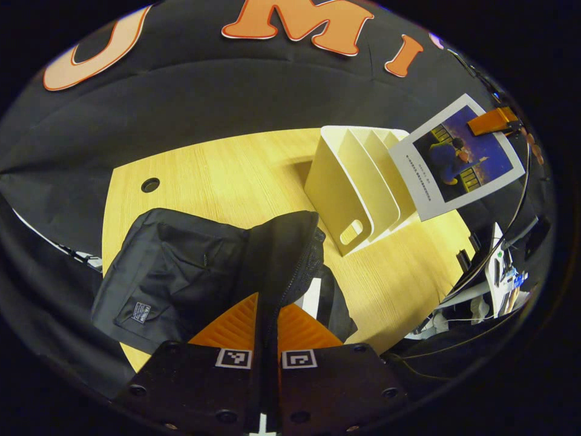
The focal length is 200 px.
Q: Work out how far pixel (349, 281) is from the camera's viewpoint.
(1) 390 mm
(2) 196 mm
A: (1)
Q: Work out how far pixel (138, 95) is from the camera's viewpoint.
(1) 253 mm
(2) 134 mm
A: (1)
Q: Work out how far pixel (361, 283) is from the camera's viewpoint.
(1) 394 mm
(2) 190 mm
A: (1)
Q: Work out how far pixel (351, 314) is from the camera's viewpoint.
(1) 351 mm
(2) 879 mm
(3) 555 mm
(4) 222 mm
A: (1)
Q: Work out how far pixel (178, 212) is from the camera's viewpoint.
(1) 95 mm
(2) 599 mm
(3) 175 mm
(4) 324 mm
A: (4)
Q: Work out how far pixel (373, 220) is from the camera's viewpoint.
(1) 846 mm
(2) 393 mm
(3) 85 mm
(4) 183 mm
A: (2)
